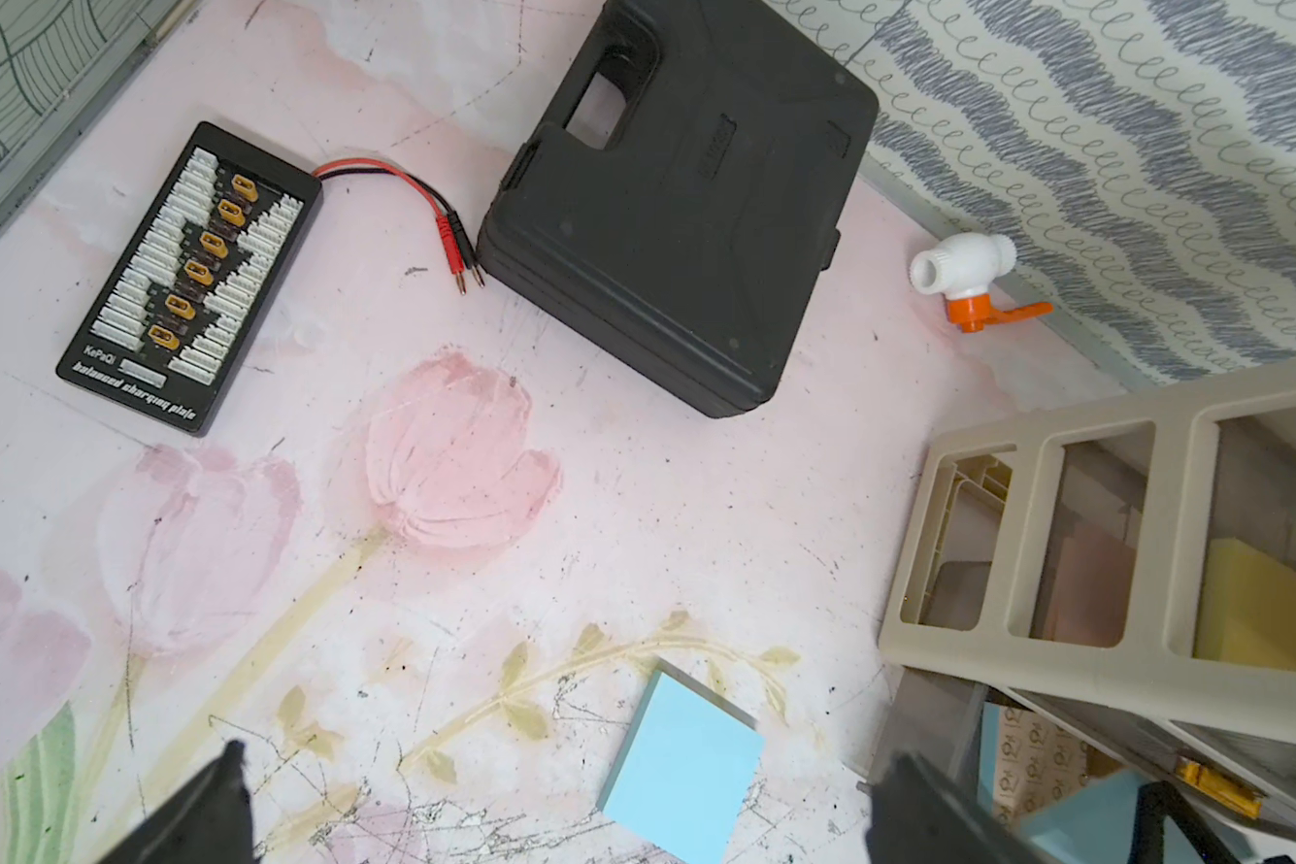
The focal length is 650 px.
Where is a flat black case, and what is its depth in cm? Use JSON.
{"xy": [674, 170], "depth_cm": 37.0}
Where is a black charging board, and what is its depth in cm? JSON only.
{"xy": [190, 276], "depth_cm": 32.9}
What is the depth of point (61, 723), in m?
0.296
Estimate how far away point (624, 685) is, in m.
0.377
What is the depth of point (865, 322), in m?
0.480
